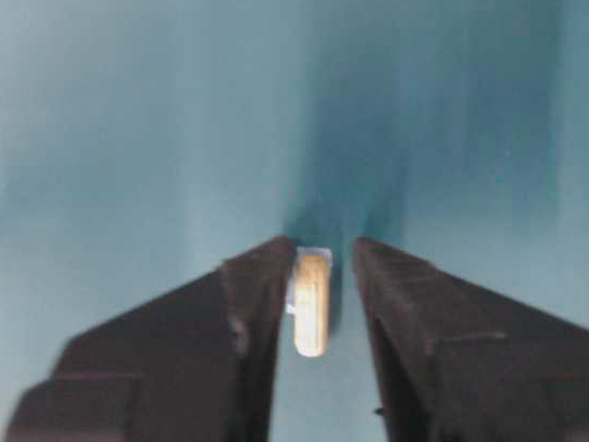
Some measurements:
- Using depth, how far is point (169,223) from point (104,244)? Report lengths in mm. Leave out the unit.
= 17
- quick q: point (104,244) under 350 millimeters from the cam?
= yes
- From the camera, how far is point (169,223)? Report lengths in mm. Leave out the unit.
= 165
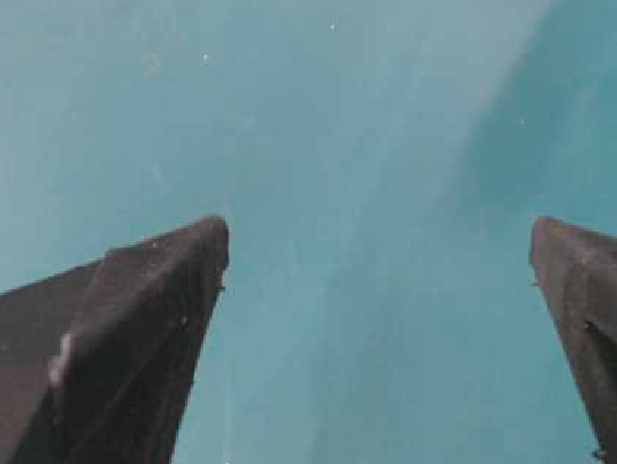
- Using depth, how far is point (368,327) from point (225,113)? Report lengths in mm. Leave out the unit.
= 57
- quick q: point (368,327) under 320 millimeters from the cam?
= yes
- From the camera, how far is point (225,113)? Report lengths in mm. Leave out the unit.
= 209
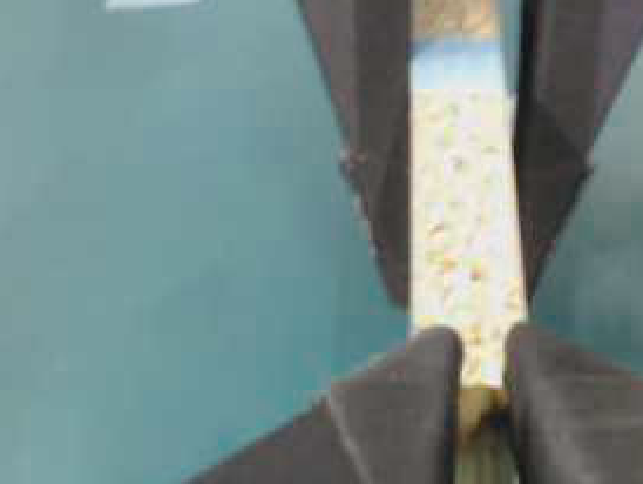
- Using depth, how far is point (226,287) from point (170,118)? Report lengths in mm. Leave out the unit.
= 44
- quick q: point (170,118) under 210 millimeters from the cam?
= no
- From the camera, how far is point (167,85)? Report lengths in mm. Leave out the unit.
= 283
